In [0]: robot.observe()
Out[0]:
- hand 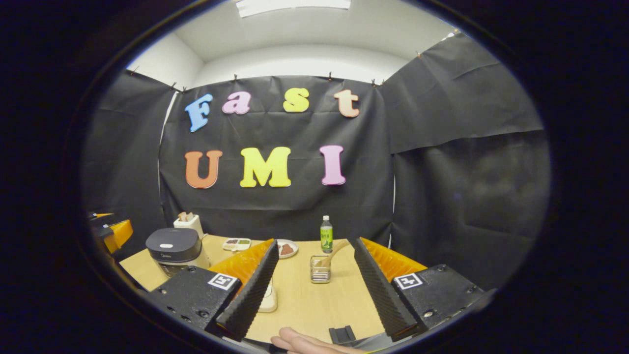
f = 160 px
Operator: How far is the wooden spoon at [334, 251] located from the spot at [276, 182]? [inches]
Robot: Straight line: 28.4 inches.
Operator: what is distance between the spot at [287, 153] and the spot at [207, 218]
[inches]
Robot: Close to 32.5 inches.
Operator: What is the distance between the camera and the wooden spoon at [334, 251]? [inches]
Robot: 20.0 inches.
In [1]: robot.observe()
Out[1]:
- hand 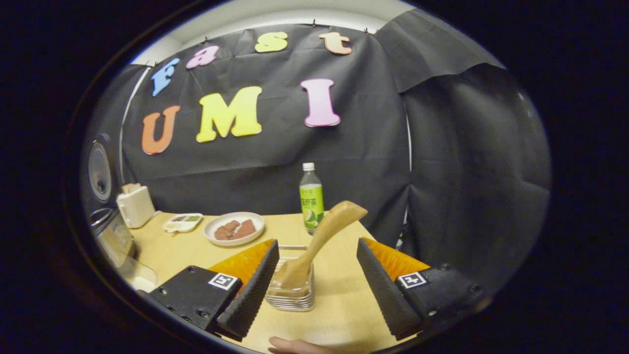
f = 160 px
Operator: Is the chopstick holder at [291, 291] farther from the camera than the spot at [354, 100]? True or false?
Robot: False
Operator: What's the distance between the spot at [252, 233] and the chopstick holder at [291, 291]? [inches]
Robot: 12.2 inches or so.
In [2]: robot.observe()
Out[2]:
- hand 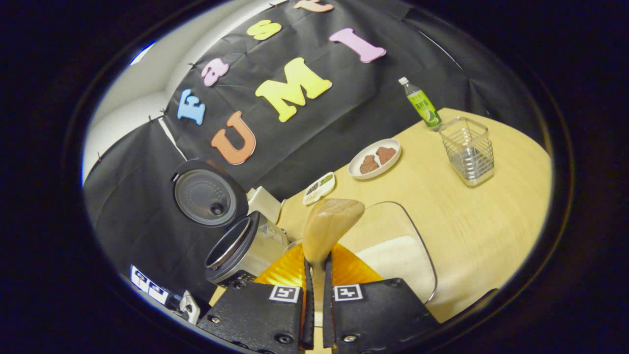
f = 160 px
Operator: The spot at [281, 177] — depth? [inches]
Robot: Close to 36.2 inches.
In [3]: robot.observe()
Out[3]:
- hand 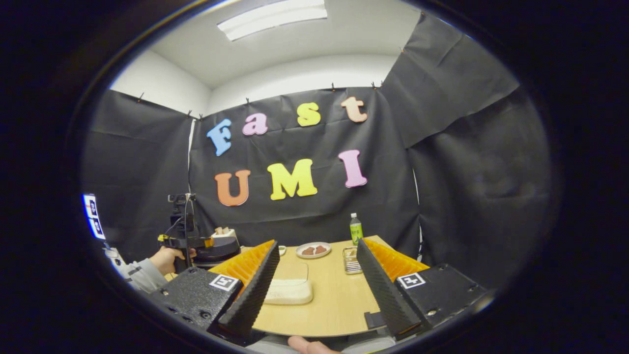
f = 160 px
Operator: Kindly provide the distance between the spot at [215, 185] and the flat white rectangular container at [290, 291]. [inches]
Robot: They're about 46.2 inches apart.
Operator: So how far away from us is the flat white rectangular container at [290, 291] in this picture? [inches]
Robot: About 13.1 inches.
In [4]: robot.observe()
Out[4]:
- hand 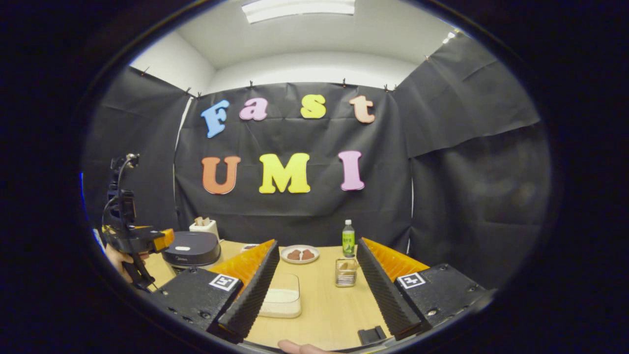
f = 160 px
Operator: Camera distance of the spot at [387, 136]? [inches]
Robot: Its depth is about 44.3 inches.
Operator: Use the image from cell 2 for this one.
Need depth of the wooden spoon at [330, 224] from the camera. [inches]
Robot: Roughly 3.8 inches.
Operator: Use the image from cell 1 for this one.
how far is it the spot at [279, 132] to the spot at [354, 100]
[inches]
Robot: Close to 16.8 inches.
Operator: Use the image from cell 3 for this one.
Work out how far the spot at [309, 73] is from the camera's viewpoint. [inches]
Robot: The spot at [309, 73] sits about 67.1 inches away.
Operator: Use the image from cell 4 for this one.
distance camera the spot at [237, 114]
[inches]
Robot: Depth: 43.5 inches.
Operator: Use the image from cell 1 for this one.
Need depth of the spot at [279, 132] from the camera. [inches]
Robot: It's 27.5 inches away.
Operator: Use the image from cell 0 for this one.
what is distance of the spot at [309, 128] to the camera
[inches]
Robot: 45.1 inches, roughly.
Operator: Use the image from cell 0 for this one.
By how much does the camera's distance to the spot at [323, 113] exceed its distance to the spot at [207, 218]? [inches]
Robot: The spot at [323, 113] is farther by 8.6 inches.
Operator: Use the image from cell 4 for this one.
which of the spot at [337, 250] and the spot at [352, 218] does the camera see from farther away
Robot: The spot at [352, 218] is the more distant one.
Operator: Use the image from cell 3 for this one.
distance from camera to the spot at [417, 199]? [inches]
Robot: I'd estimate 40.3 inches.
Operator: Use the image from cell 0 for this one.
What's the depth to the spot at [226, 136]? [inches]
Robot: Approximately 40.1 inches.
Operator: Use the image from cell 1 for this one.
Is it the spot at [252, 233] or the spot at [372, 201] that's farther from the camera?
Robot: The spot at [372, 201], I'd say.
